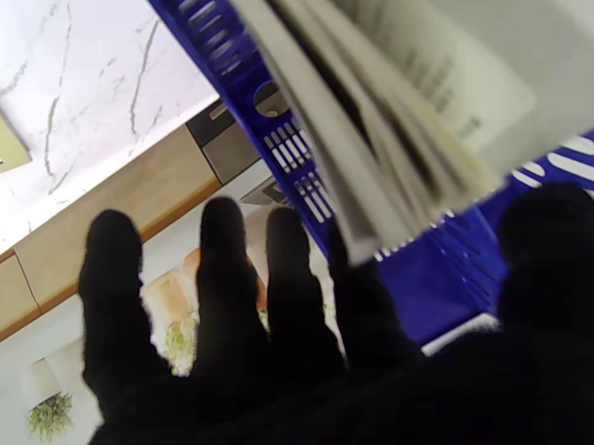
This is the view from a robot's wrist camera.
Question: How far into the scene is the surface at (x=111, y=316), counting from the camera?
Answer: about 0.090 m

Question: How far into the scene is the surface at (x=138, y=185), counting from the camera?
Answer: about 0.526 m

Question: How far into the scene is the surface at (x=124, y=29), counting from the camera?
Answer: about 0.212 m

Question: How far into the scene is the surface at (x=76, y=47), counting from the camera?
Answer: about 0.201 m

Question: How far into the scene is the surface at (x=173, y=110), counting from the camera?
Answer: about 0.309 m

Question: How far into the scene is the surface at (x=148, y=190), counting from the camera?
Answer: about 0.523 m

